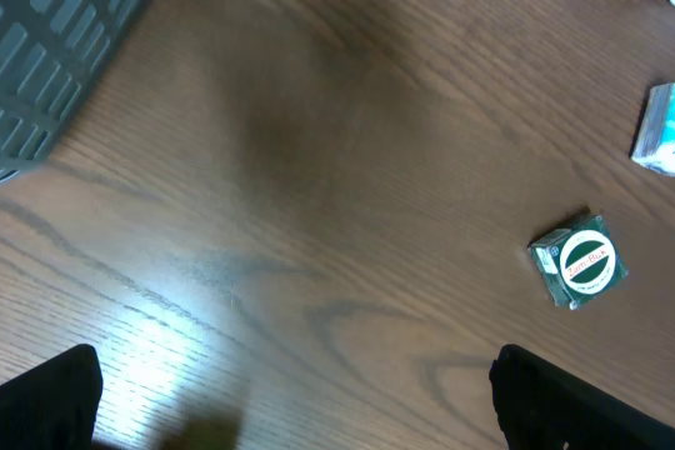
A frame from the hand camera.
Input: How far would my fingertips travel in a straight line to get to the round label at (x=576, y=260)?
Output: It's 35.7 cm.
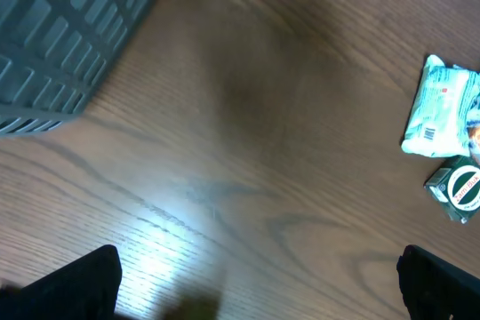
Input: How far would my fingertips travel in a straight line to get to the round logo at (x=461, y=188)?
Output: It's 36.1 cm.
